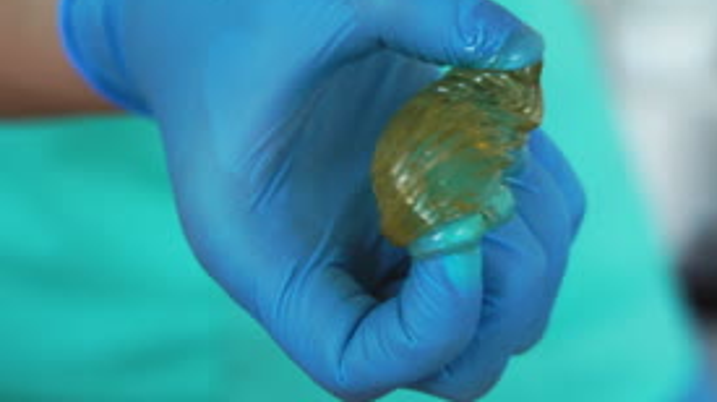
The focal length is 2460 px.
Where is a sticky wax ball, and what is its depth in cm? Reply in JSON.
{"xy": [454, 157], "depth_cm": 56.1}
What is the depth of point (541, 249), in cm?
61.1
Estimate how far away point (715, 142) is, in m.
1.790
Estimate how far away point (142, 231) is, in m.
0.846
